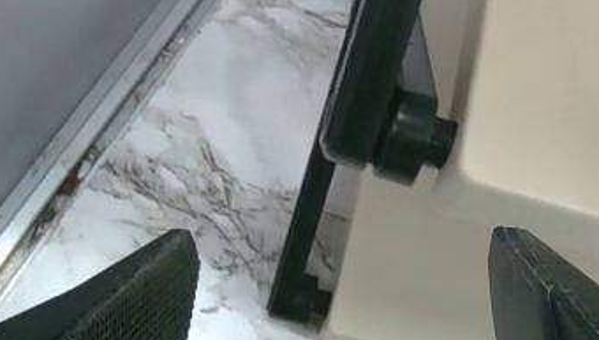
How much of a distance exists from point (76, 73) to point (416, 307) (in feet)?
0.741

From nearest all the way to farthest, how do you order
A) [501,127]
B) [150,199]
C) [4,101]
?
[501,127], [4,101], [150,199]

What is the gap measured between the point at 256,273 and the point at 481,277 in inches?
4.66

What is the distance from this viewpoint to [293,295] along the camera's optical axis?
384 mm

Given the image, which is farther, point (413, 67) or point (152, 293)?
point (413, 67)

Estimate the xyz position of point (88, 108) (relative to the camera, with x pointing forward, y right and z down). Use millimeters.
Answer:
(443, -117, -35)

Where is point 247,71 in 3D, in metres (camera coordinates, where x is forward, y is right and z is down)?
(0.453, -0.029, -0.058)

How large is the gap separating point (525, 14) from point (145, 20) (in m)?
0.316

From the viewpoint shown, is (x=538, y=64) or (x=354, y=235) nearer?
(x=538, y=64)

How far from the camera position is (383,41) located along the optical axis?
18.7 centimetres

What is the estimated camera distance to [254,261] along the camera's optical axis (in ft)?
1.351

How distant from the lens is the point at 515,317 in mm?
126

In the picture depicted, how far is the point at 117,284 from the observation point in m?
0.114

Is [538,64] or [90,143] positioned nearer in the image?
[538,64]

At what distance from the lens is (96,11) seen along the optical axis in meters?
0.423

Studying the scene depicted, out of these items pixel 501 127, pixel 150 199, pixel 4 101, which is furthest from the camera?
pixel 150 199

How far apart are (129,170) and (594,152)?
0.949ft

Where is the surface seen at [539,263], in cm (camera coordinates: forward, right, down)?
(11.8, 3.8, 1.5)

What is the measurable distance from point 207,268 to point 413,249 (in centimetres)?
10.8

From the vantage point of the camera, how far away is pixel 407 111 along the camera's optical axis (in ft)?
0.618

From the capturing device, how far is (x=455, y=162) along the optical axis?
18.4 centimetres

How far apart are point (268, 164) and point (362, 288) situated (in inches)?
3.66

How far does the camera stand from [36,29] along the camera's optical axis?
37.7 cm
